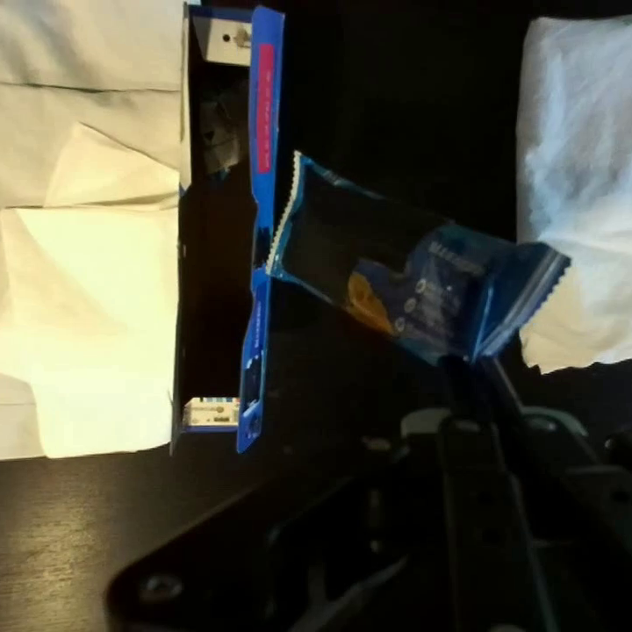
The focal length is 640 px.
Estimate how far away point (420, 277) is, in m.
0.17
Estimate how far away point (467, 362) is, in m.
0.16
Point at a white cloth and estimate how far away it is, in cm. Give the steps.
Location: (79, 332)
Edge pixels: (69, 456), (89, 128)
Size in pixels = √((89 - 69)² + (456 - 128)²) = 329 px
True size ≈ 21.6 cm
Distance = focal length · true size / size in pixels = 640 · 21.6 / 329 = 42.0 cm
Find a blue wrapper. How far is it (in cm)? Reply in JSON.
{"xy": [445, 286], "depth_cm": 16.1}
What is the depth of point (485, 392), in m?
0.14
